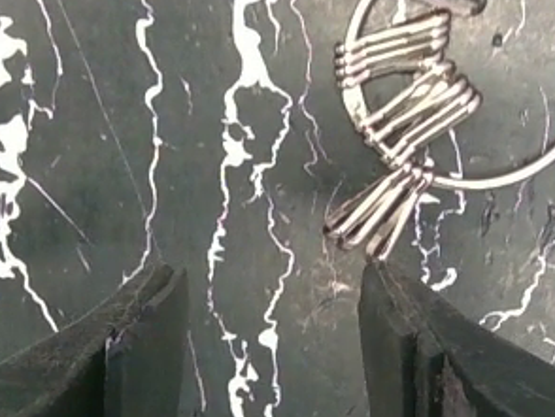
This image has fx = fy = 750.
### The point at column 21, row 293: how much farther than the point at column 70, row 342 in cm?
~19.1 centimeters

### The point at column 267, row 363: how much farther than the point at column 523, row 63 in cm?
~3.7 centimeters

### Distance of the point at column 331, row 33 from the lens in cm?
~24.9 centimeters

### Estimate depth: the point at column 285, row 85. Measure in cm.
~25.6 centimeters

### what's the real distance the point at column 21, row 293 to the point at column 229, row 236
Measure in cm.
~8.8 centimeters

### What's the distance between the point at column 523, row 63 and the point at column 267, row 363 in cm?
~13.9 centimeters

